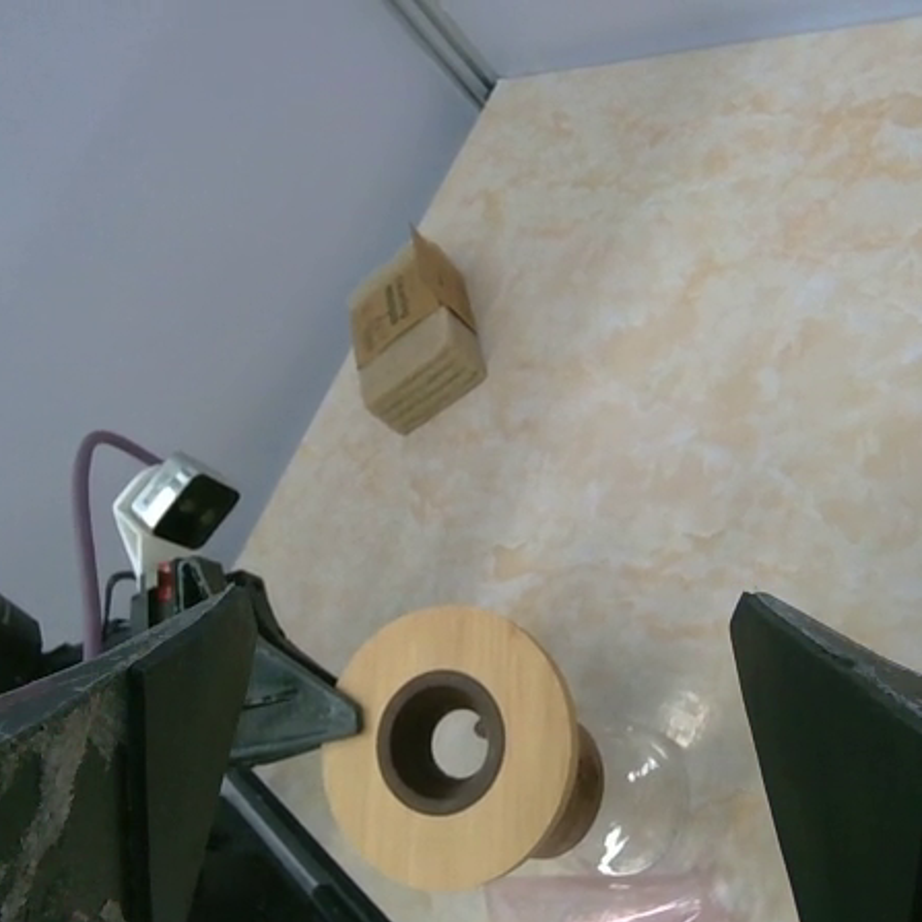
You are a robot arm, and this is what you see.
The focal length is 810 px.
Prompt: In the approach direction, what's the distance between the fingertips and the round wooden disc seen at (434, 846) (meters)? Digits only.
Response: 0.027

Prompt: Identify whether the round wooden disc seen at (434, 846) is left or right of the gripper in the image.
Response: left

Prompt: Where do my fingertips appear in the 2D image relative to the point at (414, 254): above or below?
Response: below

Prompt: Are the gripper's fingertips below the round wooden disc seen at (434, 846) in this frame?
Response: no

